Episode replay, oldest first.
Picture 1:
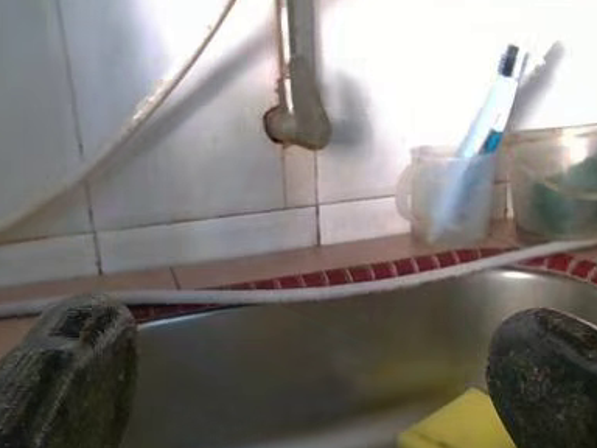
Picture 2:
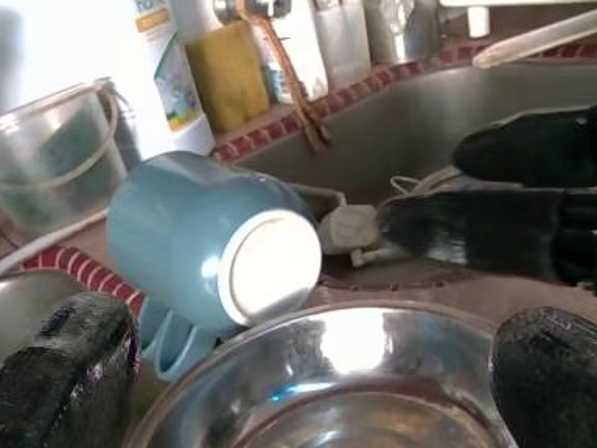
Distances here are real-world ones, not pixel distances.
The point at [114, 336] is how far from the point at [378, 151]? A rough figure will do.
24 inches.
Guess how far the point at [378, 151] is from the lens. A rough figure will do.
27 inches.
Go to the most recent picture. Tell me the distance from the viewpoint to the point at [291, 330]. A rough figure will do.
10 inches.
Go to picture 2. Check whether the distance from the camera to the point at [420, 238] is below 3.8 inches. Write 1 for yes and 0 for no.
0
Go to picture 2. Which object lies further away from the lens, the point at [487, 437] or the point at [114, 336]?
The point at [487, 437].
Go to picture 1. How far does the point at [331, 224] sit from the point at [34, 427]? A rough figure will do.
20 inches.
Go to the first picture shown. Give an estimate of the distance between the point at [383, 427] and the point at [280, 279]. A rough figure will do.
6 inches.
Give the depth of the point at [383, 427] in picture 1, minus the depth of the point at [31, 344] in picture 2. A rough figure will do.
17 inches.
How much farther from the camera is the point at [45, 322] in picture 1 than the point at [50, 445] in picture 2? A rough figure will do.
1 inch.
